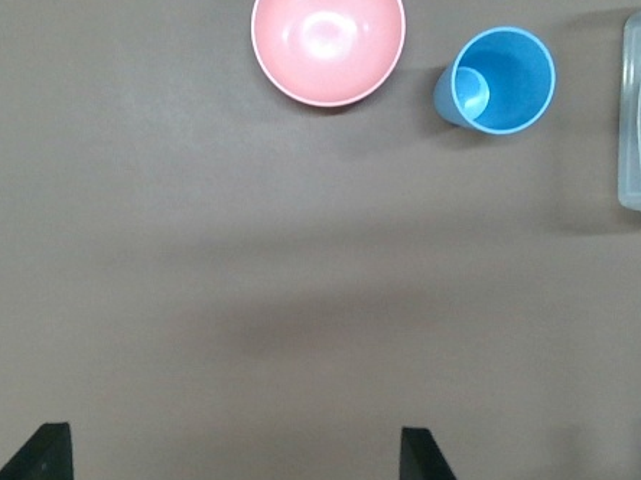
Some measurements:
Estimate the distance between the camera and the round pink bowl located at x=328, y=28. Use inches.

20.9

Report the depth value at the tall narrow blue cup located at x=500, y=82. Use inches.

20.8

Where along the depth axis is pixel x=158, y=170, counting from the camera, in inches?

21.7

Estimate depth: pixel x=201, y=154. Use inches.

21.7

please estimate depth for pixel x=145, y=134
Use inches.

21.4

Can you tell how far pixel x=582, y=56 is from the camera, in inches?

22.3

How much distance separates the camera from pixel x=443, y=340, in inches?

23.4

